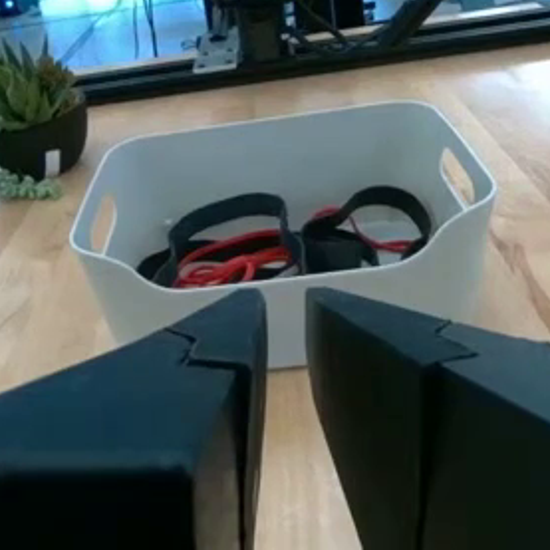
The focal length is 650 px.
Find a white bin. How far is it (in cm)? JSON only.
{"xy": [312, 155], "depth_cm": 39.9}
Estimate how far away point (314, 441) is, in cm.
27.6
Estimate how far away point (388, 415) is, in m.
0.067
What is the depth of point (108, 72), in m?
0.793
